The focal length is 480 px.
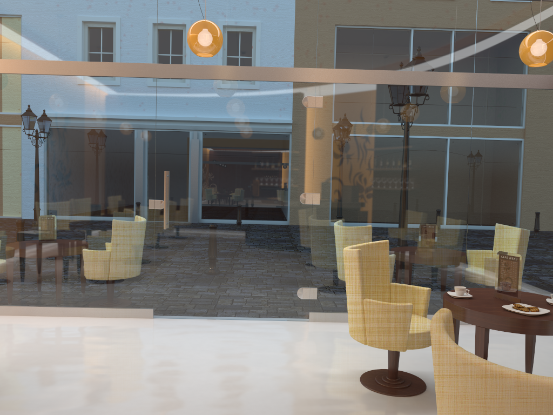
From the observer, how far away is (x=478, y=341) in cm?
302

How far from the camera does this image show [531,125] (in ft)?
16.4

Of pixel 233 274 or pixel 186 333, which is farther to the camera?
pixel 233 274

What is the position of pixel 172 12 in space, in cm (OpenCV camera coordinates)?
(-106, -198, 488)

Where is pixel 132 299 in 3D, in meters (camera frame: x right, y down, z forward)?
(-1.52, 0.96, 5.03)

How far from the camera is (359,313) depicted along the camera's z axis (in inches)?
131

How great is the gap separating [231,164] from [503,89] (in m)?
2.93

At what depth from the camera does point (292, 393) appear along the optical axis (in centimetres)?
332

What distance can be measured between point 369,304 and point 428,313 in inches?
83.7

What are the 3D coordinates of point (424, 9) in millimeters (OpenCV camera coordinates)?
(1522, -2033, 4918)

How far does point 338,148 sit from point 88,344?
3032 millimetres

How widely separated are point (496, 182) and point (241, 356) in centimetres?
317

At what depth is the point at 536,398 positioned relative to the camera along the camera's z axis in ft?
3.87

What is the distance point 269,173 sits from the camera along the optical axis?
498 cm

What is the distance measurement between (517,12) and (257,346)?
424cm

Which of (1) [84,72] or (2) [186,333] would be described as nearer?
(2) [186,333]

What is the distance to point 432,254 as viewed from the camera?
505cm

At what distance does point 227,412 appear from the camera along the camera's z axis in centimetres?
303

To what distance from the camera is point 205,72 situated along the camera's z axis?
16.1ft

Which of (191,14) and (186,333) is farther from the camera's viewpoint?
(191,14)

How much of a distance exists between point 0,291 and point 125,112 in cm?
228
